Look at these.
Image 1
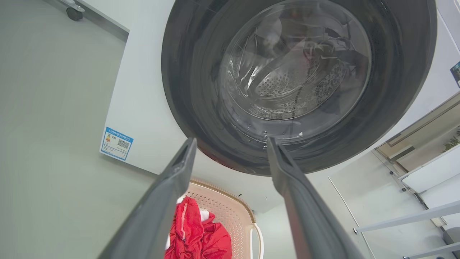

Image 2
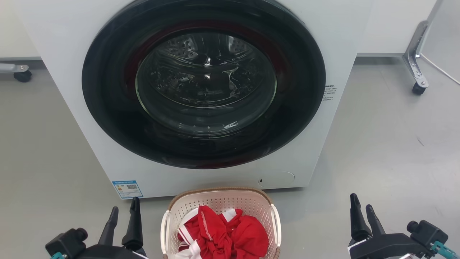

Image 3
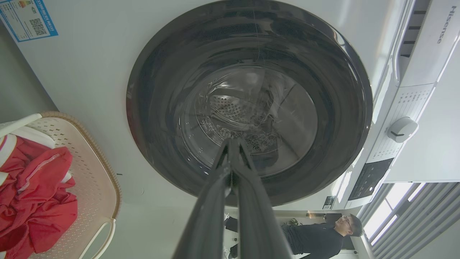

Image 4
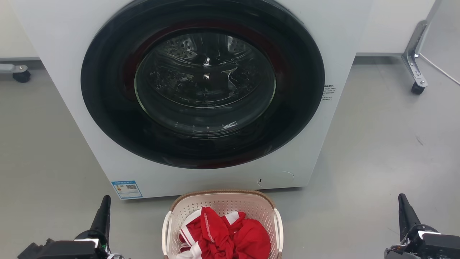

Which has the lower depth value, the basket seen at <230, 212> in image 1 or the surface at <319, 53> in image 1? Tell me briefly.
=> The surface at <319, 53> in image 1.
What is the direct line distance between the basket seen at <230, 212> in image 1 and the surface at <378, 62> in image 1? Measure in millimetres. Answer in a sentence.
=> They're about 498 mm apart.
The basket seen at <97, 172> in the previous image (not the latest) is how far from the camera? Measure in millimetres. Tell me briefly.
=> Roughly 413 mm.
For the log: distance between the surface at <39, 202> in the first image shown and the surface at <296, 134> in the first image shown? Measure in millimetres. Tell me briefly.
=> Approximately 626 mm.
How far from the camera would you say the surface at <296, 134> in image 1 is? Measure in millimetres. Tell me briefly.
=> About 449 mm.
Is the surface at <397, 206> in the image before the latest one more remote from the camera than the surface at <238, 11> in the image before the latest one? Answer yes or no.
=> Yes.
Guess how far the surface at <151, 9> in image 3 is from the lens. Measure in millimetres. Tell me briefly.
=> About 266 mm.
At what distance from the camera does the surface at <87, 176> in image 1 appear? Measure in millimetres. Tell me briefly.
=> Somewhere near 462 mm.
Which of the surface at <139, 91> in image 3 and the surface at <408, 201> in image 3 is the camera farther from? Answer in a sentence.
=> The surface at <408, 201> in image 3 is more distant.
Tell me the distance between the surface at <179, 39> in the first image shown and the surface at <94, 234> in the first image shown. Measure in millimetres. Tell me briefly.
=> Straight line: 469 mm.
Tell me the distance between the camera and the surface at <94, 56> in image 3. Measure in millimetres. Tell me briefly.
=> Approximately 313 mm.
